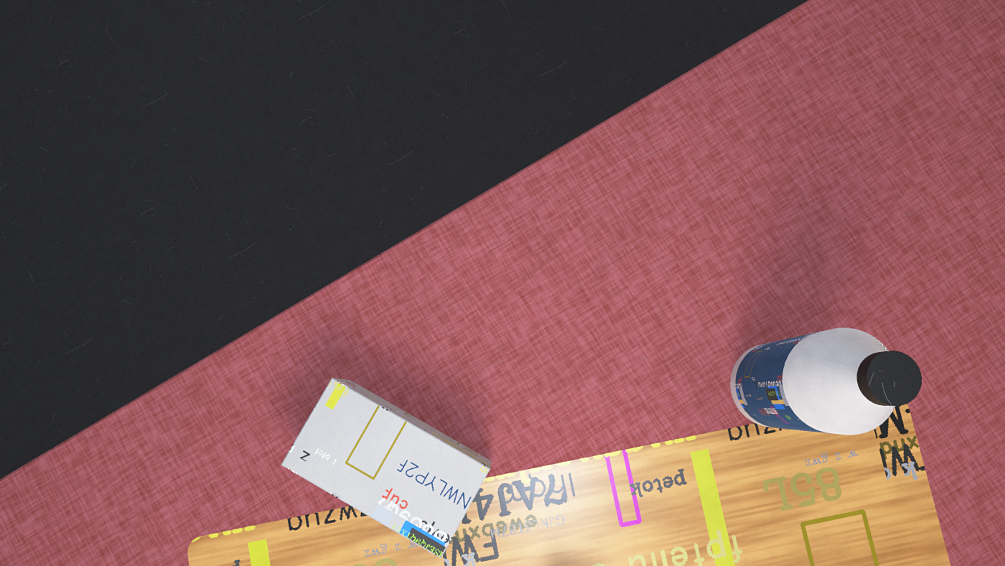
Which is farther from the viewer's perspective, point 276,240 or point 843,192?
point 276,240

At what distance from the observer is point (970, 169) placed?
2.240 ft

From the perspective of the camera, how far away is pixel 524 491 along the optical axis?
0.65 metres

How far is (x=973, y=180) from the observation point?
26.83 inches

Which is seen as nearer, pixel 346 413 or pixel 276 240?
pixel 346 413

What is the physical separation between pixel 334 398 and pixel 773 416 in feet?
1.01

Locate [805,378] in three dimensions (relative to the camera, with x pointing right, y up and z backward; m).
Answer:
(0.184, -0.058, -0.506)

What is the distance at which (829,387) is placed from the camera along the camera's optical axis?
1.607 ft

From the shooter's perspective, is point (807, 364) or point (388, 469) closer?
point (807, 364)

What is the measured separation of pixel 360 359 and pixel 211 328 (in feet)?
3.46

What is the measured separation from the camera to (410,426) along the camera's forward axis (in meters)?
0.58

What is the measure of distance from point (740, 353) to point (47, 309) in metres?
1.44

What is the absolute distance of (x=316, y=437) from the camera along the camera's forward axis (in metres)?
0.58

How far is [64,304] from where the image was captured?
5.318 ft

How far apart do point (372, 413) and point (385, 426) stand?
0.01 meters

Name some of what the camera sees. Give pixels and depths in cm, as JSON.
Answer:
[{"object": "box", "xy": [388, 465], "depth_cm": 57.6}]

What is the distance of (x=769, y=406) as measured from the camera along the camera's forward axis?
22.60 inches

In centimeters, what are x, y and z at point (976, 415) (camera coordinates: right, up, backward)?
(37.4, -10.4, -65.5)
